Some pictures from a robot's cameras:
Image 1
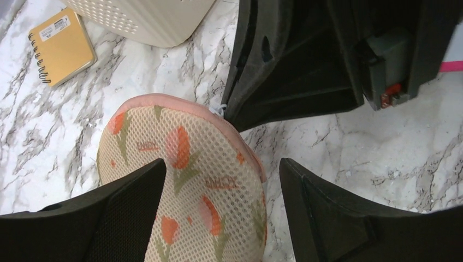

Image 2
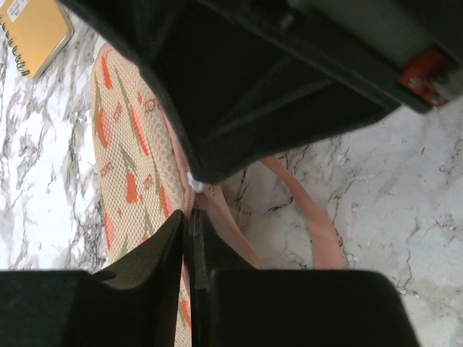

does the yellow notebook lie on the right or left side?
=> left
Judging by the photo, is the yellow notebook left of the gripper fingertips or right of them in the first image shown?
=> left
